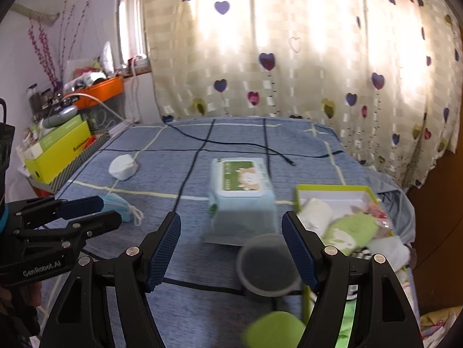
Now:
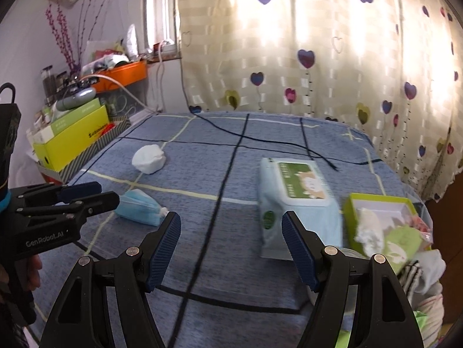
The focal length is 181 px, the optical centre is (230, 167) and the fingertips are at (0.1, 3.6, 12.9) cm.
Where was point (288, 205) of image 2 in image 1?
[223, 197]
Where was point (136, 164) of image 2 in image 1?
[112, 172]
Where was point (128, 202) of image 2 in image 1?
[104, 203]
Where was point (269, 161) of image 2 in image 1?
[218, 161]
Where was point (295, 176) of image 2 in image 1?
[235, 172]
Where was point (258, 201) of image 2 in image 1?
[208, 196]
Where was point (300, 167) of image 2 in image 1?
[243, 164]
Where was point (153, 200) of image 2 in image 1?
[125, 201]
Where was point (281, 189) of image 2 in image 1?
[219, 184]
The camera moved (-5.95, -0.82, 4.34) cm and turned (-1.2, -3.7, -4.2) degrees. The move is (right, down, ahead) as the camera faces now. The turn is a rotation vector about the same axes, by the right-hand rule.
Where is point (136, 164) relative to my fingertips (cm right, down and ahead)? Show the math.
Same point in image 1: (112, 172)
Lens distortion: too large to triangulate
Depth ≈ 31.1 cm
Right of the camera ≈ -17.8 cm
Down from the camera ≈ -0.4 cm
From the fingertips = (right, down, depth) - fingertips = (-17.8, -0.4, 31.1) - (0.1, 3.6, 12.9) = (-17.9, -4.0, 18.2) cm
Would the fingertips close on that exact spot? no
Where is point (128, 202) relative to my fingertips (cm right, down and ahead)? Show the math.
Same point in image 1: (104, 203)
Lens distortion: too large to triangulate
Depth ≈ 23.2 cm
Right of the camera ≈ -14.9 cm
Down from the camera ≈ 5.2 cm
From the fingertips = (right, down, depth) - fingertips = (-14.9, 5.2, 23.2) - (0.1, 3.6, 12.9) = (-15.0, 1.6, 10.3) cm
Would the fingertips close on that exact spot? no
